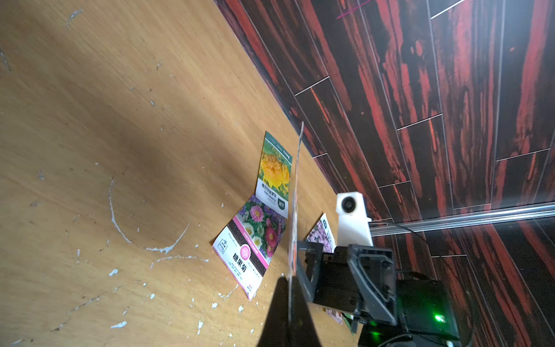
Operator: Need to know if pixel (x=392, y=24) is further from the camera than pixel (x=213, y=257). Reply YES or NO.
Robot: YES
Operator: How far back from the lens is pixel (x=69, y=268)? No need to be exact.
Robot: 17 centimetres
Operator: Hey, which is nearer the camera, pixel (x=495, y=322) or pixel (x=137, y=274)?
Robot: Pixel (x=137, y=274)
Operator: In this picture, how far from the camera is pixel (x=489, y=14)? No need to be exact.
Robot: 37 centimetres
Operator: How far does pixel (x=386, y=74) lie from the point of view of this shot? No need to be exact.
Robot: 47 centimetres
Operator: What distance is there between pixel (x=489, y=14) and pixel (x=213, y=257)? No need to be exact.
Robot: 64 centimetres
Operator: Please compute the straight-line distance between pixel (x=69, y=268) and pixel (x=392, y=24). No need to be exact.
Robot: 61 centimetres
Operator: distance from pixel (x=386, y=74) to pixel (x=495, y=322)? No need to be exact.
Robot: 77 centimetres
